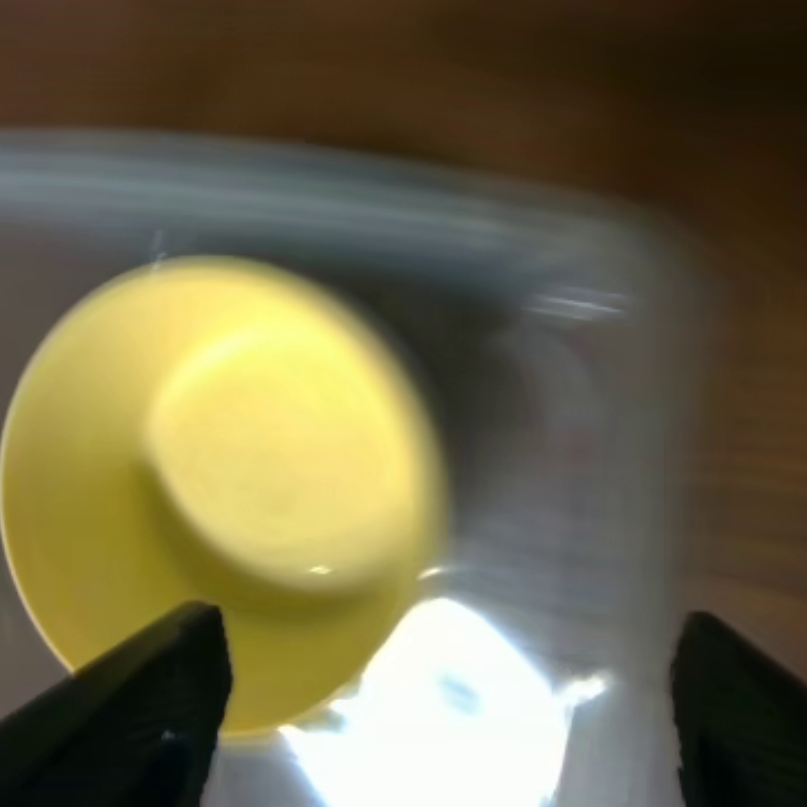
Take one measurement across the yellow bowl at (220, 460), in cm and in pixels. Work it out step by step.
Actual size ~ 11.1 cm
Edge pixels: (14, 400), (420, 574)
Size in the image = sqrt((420 - 14)**2 + (574 - 400)**2) = 442 px
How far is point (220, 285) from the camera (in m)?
0.176
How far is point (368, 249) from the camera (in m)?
0.231
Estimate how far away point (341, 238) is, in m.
0.233
